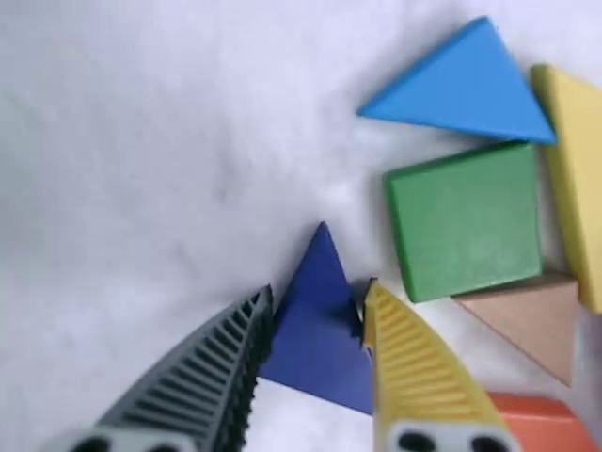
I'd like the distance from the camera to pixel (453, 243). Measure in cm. Around 10.6 centimetres.
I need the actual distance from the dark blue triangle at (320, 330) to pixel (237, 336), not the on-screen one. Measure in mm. Somewhere around 24 millimetres.
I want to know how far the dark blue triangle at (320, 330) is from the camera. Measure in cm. I'd say 11.6 centimetres.
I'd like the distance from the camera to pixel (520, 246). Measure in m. That's 0.106 metres.
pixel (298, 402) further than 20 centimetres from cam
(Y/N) N
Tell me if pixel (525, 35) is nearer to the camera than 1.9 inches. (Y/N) N
